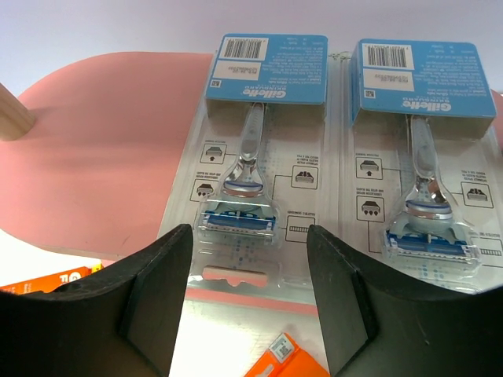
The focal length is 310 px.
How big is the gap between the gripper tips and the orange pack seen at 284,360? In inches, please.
Around 8.4in to the orange pack seen at 284,360.

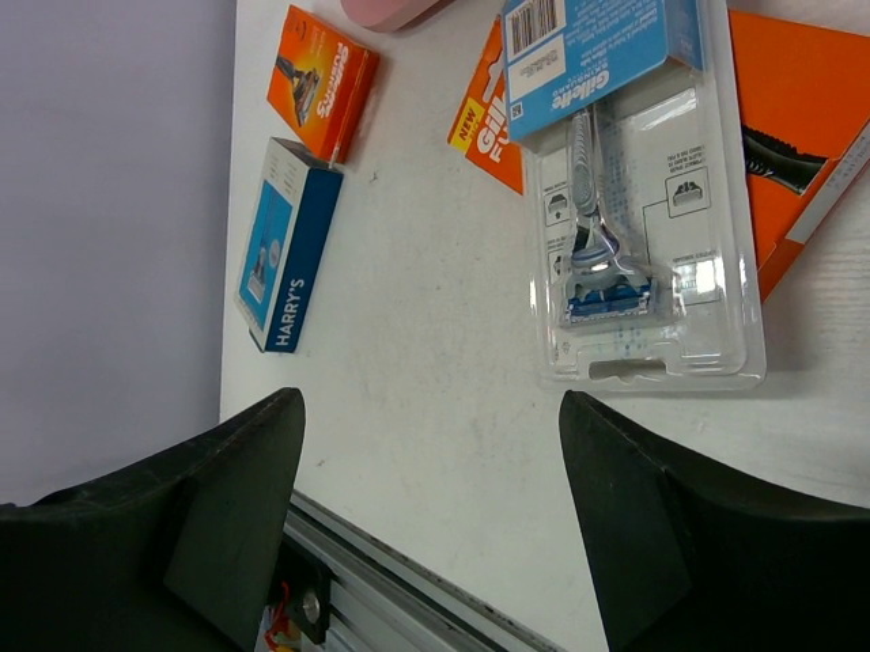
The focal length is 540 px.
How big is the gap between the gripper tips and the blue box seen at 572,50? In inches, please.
Around 6.4in to the blue box seen at 572,50.

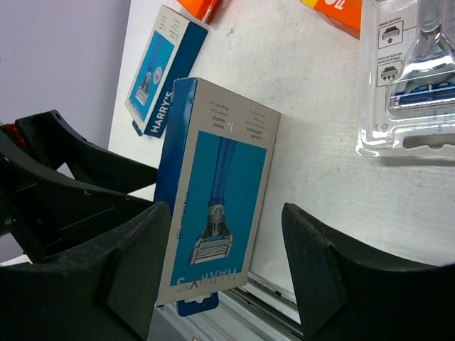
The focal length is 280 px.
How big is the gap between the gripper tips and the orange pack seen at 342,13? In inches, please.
Around 7.6in to the orange pack seen at 342,13.

